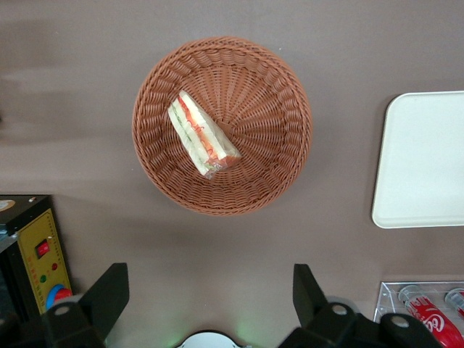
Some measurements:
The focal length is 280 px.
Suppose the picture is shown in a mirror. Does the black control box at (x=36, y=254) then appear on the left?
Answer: no
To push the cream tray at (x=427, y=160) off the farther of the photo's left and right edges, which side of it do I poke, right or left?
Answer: right
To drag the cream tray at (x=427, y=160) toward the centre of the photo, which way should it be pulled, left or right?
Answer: left
